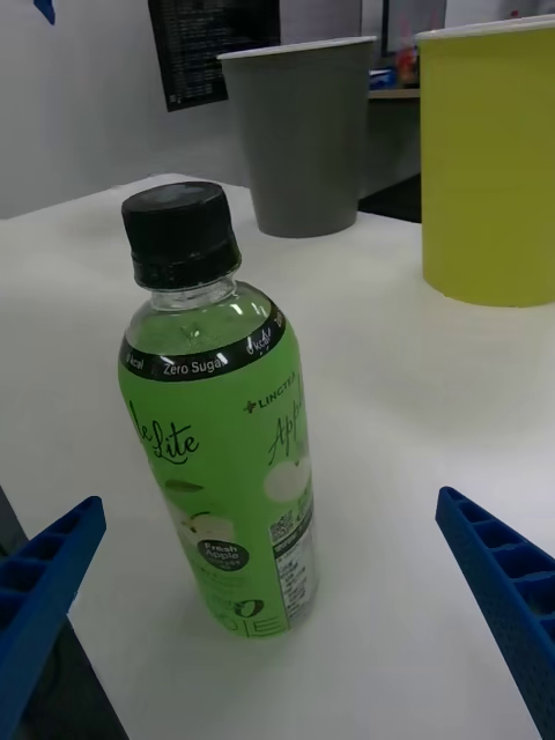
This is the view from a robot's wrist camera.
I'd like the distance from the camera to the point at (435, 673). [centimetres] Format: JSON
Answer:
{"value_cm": 20.2}
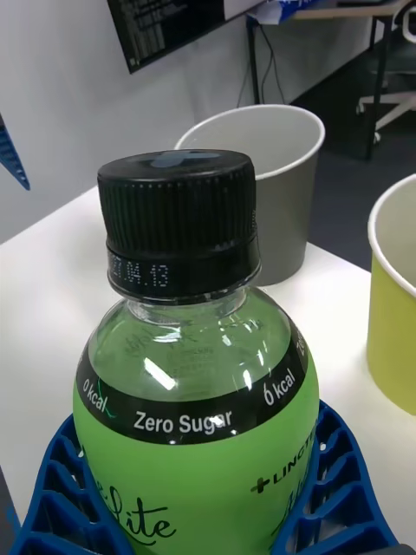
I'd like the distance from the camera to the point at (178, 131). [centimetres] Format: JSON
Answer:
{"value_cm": 209.9}
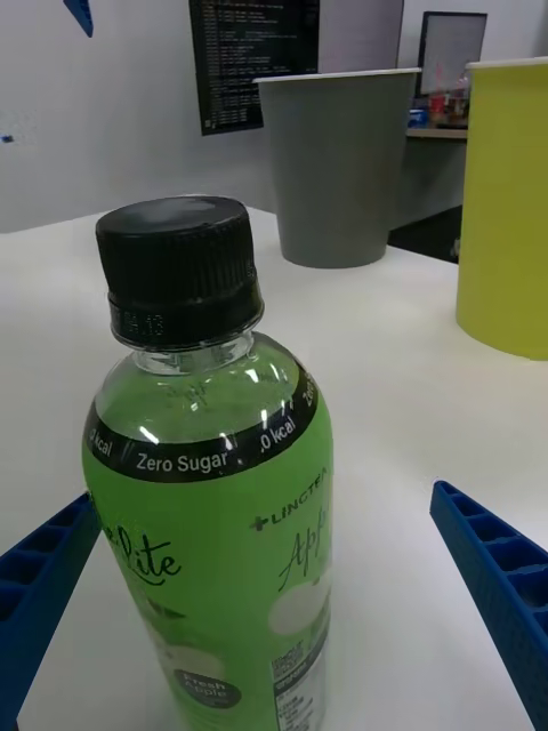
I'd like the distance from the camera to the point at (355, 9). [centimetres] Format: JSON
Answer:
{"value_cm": 183.2}
